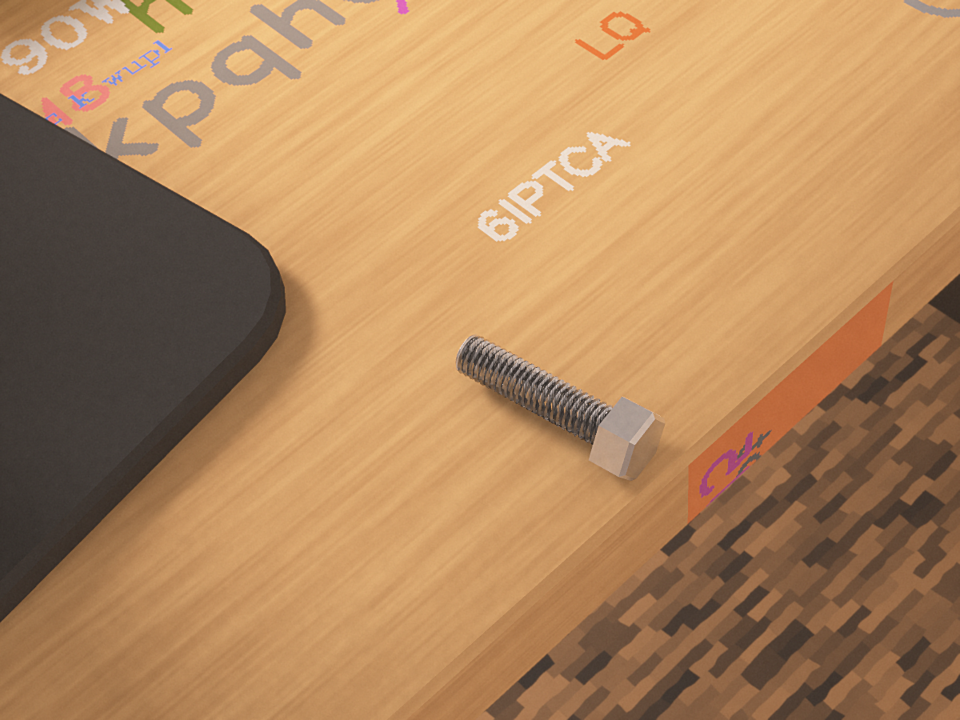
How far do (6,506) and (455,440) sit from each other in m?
0.100

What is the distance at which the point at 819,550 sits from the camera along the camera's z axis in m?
1.329

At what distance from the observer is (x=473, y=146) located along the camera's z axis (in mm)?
390

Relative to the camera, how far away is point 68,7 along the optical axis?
0.442 m

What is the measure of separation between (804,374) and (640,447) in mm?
53

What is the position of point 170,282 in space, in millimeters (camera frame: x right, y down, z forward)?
(-75, -19, 360)

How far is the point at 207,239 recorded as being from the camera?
0.367 meters

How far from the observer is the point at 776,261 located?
1.170 feet

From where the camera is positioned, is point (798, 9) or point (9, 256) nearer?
point (9, 256)

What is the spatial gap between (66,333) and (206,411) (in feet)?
0.134

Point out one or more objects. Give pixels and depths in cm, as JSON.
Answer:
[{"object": "bolt", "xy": [567, 407], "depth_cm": 32.4}]

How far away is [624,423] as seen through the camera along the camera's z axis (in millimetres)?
315

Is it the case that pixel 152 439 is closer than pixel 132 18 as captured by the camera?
Yes

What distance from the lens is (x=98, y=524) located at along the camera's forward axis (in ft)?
1.083

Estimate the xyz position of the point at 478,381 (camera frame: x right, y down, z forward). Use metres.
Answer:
(0.000, 0.005, 0.338)

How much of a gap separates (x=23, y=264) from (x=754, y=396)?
18.2 centimetres

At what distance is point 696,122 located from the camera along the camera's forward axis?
0.387 m

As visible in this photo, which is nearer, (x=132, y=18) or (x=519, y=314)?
(x=519, y=314)
